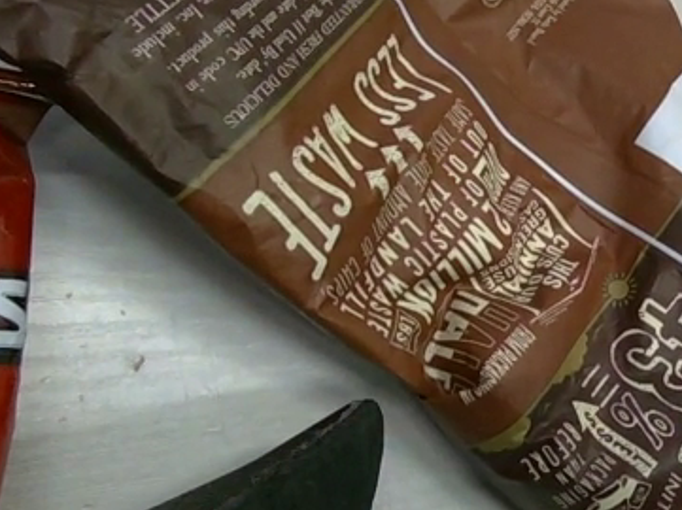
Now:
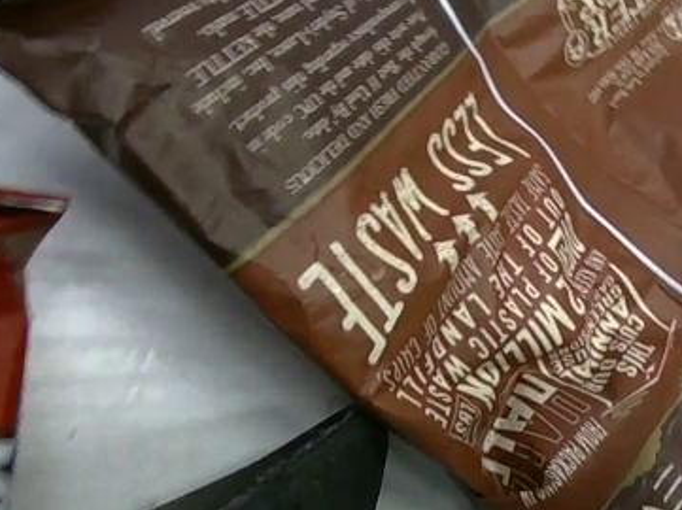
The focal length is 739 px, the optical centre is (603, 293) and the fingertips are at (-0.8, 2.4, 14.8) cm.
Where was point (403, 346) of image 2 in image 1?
[343, 265]
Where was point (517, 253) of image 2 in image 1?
[444, 180]
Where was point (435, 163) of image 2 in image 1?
[362, 99]
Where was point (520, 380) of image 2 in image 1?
[455, 296]
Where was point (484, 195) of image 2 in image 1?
[410, 128]
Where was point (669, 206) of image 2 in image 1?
[587, 135]
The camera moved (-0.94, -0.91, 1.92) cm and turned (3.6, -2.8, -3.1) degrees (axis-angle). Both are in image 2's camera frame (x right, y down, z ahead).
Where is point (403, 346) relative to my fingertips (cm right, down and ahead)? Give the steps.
Same point in image 1: (343, 265)
Lens distortion: small
With the camera's turn undone = (343, 265) rotated by (-3.6, 2.8, 3.1) degrees = (384, 299)
Parallax in y = 299 − 346 = -47 px
Pixels from centre = 299 − 293 = 6 px
Depth = (focal length × move down − pixels from centre × move ahead) / parallax = (739 × (-0.91) − 6 × 1.92) / (-47) = (-672.49 − 11.52) / (-47) = -684.01 / (-47) = 14.6 cm
Right of the camera = (x − centre x) × depth / focal length = (403 − 603) × 14.6 / 739 = -4.0 cm
Down from the camera = (y − centre y) × depth / focal length = (346 − 293) × 14.6 / 739 = 1.0 cm
From the fingertips = (right, down, depth) − fingertips = (-4.0, 1.0, 14.6) − (-0.8, 2.4, 14.8) = (-3.2, -1.4, -0.2) cm
Would closing now pinch that exact spot? maybe
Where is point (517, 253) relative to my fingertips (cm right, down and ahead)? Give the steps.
Same point in image 1: (444, 180)
Lens distortion: small
With the camera's turn undone = (444, 180) rotated by (-3.6, 2.8, 3.1) degrees = (487, 221)
Parallax in y = 221 − 253 = -32 px
Pixels from centre = 221 − 293 = -72 px
Depth = (focal length × move down − pixels from centre × move ahead) / parallax = (739 × (-0.91) − (-72) × 1.92) / (-32) = (-672.49 − (-138.24)) / (-32) = -534.25 / (-32) = 16.7 cm
Right of the camera = (x − centre x) × depth / focal length = (517 − 603) × 16.7 / 739 = -1.9 cm
Down from the camera = (y − centre y) × depth / focal length = (253 − 293) × 16.7 / 739 = -0.9 cm
From the fingertips = (right, down, depth) − fingertips = (-1.9, -0.9, 16.7) − (-0.8, 2.4, 14.8) = (-1.1, -3.3, 1.9) cm
Would closing now pinch that exact spot? no
